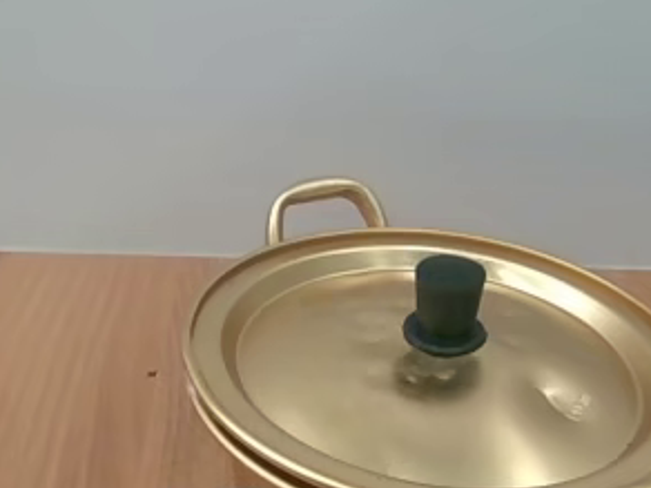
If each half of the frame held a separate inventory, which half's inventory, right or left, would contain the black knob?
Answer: Right.
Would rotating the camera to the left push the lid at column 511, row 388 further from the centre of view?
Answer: Yes.
